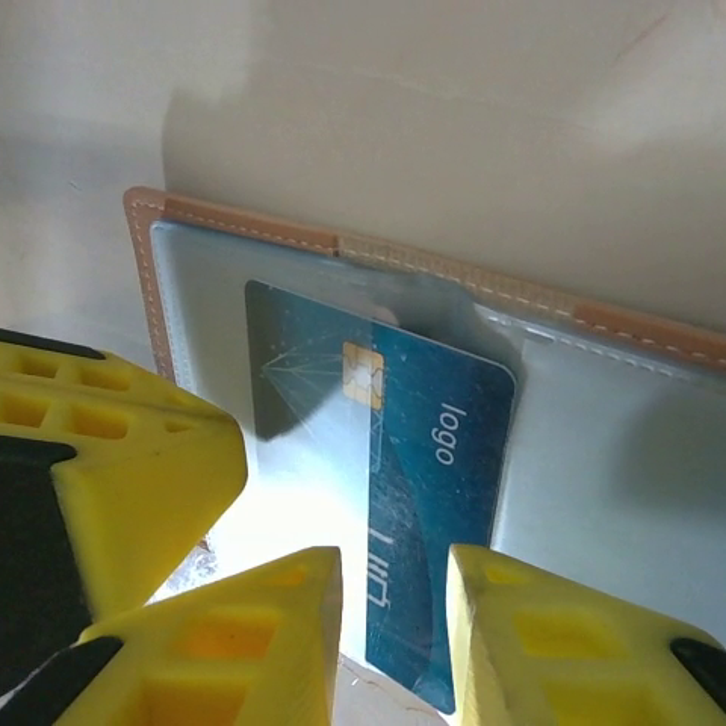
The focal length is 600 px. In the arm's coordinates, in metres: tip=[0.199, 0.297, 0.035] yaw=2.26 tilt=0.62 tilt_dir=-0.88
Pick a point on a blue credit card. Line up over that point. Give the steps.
Blue credit card: pixel (406, 440)
Going straight down, the gripper lands at: (447, 520)
Error right in the image ≈ -0.008 m
Error up in the image ≈ 0.013 m
Image right, in the arm's axes = (cos(yaw), sin(yaw)) = (cos(2.26), sin(2.26)) = (-0.636, 0.772)
Image up, in the arm's axes = (-sin(yaw), cos(yaw)) = (-0.772, -0.636)
Move = error right × image right + error up × image up = -0.008 × (-0.636, 0.772) + 0.013 × (-0.772, -0.636) = (-0.005, -0.014) m
New position = tip + move = (0.199, 0.297) + (-0.005, -0.014) = (0.194, 0.283) m
Distance to move = √((-0.005)² + (-0.014)²) = 0.015 m
Lined up to begin with (within 0.02 m)? 0.015 < 0.02, so yes
